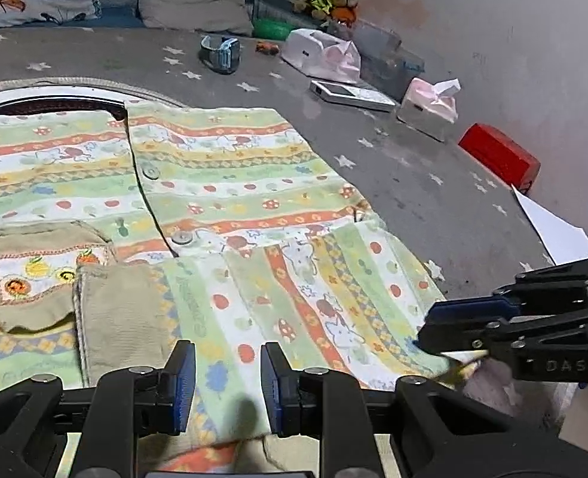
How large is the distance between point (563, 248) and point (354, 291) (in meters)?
0.452

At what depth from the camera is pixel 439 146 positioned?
654 millimetres

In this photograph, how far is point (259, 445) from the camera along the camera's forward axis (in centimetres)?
16.8

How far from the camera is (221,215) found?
30.0 cm

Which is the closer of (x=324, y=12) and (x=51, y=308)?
(x=51, y=308)

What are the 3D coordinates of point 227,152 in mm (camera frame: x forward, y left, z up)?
(374, 56, 74)

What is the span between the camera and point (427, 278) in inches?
12.31

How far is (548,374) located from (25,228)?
0.925 ft

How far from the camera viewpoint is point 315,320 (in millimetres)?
236

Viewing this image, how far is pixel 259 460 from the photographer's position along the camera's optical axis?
16.2cm

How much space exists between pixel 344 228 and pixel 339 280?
50mm

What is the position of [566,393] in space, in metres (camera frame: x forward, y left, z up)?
(0.305, -0.231, -0.124)

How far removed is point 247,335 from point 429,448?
142mm

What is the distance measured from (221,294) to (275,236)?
0.273 ft

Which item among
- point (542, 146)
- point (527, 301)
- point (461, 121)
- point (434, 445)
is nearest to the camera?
point (434, 445)

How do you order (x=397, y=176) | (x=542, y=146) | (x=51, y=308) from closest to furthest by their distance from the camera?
(x=51, y=308), (x=397, y=176), (x=542, y=146)

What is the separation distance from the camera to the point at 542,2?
1512mm

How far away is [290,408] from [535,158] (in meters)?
1.895

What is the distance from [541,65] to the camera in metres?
1.600

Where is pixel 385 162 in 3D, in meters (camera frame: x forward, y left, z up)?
(0.496, -0.105, 0.086)

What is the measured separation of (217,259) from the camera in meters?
0.238

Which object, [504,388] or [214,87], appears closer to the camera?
[504,388]
